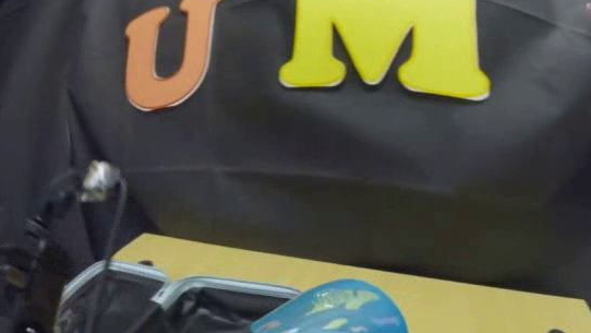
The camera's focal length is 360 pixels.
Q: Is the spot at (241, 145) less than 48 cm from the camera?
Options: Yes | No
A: No
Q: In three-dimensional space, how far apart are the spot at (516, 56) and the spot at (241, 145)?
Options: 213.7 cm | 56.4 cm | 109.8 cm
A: 56.4 cm
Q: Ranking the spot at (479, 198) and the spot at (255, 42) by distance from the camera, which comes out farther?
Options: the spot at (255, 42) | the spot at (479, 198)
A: the spot at (255, 42)
